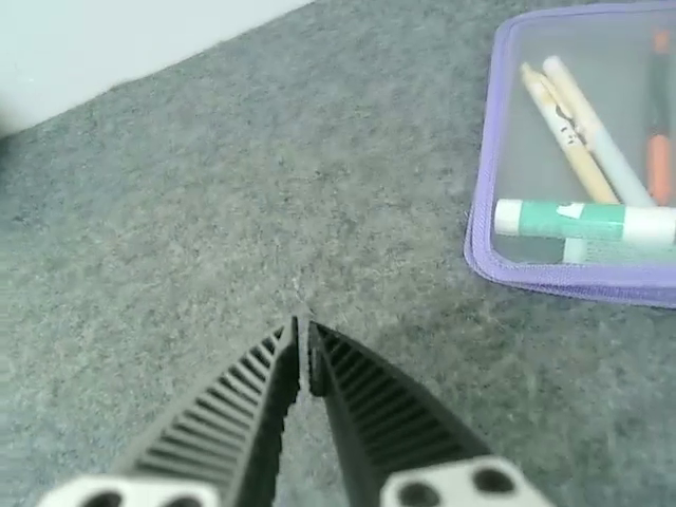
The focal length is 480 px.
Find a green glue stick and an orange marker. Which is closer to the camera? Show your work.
Green glue stick: at (541, 219), depth ≈ 26.1 cm
Orange marker: at (658, 120), depth ≈ 28.9 cm
Compare the depths: 26.1 < 28.9
Closer: green glue stick
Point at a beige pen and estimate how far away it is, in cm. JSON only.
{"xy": [560, 121], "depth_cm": 30.6}
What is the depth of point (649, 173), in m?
0.271
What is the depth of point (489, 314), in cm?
25.0
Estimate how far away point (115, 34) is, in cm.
43.0
